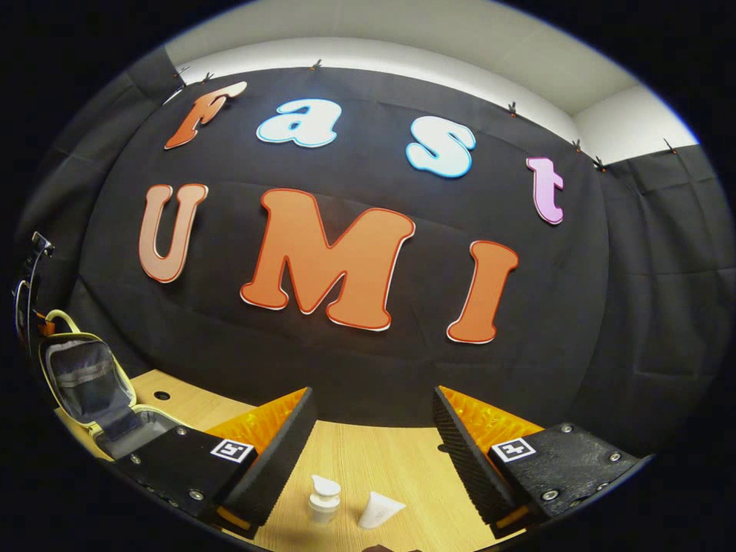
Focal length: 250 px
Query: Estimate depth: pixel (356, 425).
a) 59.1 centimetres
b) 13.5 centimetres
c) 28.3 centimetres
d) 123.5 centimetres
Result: a
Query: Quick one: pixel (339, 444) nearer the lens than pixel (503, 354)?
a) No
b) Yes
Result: b
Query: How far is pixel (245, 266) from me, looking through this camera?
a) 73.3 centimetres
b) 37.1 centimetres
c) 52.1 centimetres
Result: c
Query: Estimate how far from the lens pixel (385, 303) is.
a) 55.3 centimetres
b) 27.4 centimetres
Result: a
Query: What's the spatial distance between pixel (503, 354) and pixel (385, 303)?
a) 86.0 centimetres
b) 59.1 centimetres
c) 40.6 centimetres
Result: c
